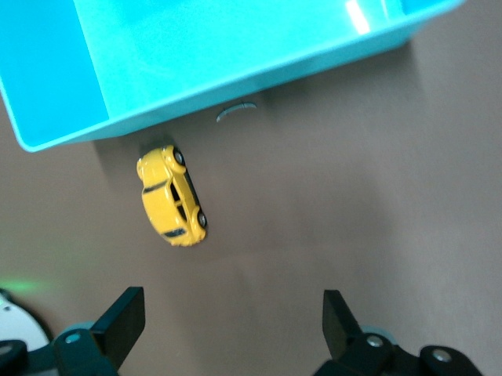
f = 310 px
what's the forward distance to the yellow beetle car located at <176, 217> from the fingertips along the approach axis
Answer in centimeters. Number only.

13.7

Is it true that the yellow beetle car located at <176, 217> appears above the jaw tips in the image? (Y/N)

Y

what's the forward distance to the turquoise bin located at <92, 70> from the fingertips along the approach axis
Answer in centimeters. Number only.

17.7

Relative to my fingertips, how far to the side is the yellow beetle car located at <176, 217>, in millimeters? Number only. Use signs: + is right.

-65

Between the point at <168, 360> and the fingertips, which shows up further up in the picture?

the fingertips

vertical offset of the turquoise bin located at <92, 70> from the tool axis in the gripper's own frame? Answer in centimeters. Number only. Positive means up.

17.8

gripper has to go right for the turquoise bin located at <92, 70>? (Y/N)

N

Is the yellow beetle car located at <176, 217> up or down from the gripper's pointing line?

up

